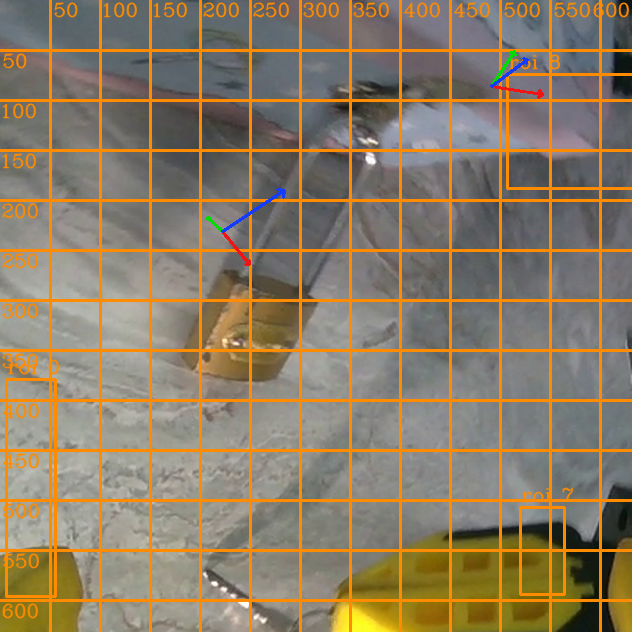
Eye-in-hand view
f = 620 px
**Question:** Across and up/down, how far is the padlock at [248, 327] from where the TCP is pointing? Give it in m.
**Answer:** left by 0.023 and up by 0.010

